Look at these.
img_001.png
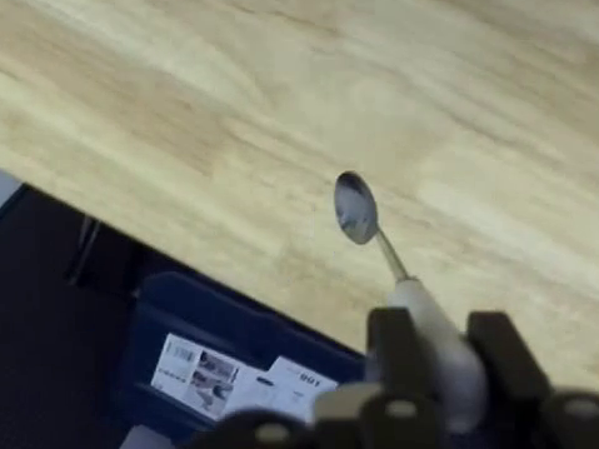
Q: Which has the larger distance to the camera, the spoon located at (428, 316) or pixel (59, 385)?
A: pixel (59, 385)
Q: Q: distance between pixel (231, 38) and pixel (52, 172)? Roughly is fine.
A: 16cm
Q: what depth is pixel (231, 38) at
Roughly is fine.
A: 46cm
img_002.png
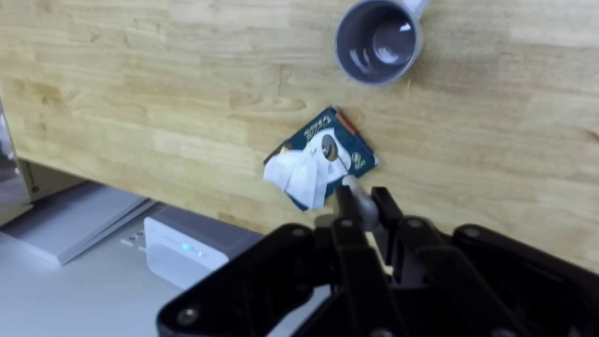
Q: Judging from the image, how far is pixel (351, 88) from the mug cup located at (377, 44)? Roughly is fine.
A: 8cm
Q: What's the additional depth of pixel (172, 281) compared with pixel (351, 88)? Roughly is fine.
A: 74cm
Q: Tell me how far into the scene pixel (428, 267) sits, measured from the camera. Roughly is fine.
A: 10cm
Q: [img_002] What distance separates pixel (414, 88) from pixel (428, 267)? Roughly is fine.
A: 41cm
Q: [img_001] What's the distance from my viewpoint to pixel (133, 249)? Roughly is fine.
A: 104cm
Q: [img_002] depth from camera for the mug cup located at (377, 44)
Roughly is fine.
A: 44cm
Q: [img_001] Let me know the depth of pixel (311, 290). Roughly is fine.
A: 54cm
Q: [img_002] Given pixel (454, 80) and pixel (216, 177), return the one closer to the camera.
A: pixel (454, 80)
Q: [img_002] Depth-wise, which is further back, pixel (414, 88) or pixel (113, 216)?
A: pixel (113, 216)
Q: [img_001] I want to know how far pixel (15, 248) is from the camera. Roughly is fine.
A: 119cm
